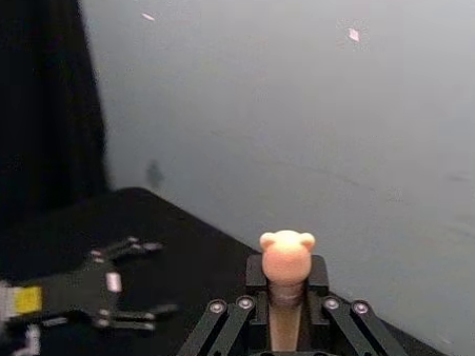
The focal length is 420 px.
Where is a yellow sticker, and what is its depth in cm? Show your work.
Pixel: (26, 298)
Endpoints: (14, 300), (41, 300)
Span in pixels = 41 - 14 = 27 px
Physical span ≈ 2.4 cm
Depth = focal length · physical span / span in pixels = 420 · 2.4 / 27 = 37.3 cm
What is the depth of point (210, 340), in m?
0.12
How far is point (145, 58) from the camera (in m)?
0.79
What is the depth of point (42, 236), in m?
0.73
